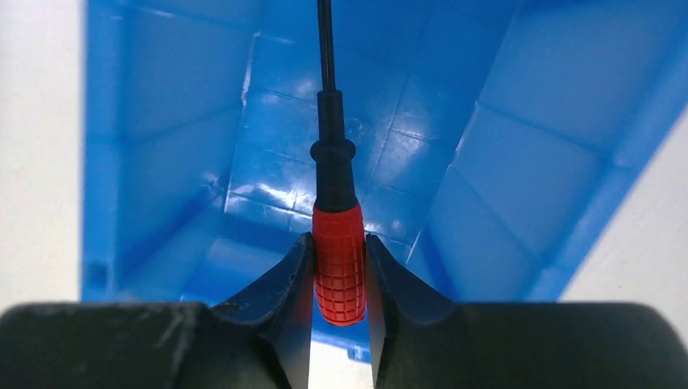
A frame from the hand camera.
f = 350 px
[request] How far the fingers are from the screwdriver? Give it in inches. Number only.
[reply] 0.9
